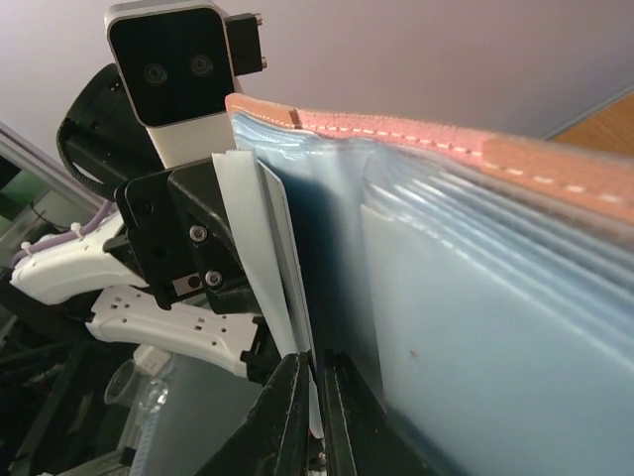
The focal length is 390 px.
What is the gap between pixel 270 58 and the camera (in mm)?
549

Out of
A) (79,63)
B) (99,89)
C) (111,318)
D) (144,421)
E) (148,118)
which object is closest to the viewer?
(148,118)

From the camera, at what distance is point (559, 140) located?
0.55 m

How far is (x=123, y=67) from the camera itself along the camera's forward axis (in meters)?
0.14

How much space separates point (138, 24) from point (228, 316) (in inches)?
14.65

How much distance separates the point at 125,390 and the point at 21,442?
3.00 m

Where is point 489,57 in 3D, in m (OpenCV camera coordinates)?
(0.250, -0.253, 0.549)

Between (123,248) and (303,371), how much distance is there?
26.5 cm

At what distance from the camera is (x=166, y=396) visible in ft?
2.62

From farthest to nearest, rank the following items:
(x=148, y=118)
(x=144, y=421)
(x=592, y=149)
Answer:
(x=144, y=421), (x=592, y=149), (x=148, y=118)

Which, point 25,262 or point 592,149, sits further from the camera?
point 592,149

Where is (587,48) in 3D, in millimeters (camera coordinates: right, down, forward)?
(384, -262, 541)

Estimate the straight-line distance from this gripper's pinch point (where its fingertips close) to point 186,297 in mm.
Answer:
114

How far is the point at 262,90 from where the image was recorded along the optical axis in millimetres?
580

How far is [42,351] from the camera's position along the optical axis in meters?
3.30

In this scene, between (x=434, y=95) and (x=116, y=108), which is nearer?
(x=116, y=108)

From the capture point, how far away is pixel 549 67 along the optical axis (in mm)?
557

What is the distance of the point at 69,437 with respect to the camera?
9.857 ft

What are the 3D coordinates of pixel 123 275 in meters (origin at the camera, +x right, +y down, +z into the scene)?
(-0.165, 0.035, 0.334)

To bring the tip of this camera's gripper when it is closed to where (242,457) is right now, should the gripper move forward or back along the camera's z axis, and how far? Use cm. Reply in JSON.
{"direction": "back", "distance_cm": 4.4}

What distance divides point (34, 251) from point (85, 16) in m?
0.33

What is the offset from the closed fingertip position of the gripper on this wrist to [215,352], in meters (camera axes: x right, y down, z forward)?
(-0.112, 0.099, 0.345)

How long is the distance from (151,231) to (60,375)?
384.0cm

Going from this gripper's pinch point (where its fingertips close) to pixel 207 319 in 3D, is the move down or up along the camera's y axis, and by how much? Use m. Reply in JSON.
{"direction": "down", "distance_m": 0.066}

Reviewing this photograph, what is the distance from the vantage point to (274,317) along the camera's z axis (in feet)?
0.36

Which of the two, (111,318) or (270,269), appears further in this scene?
(111,318)
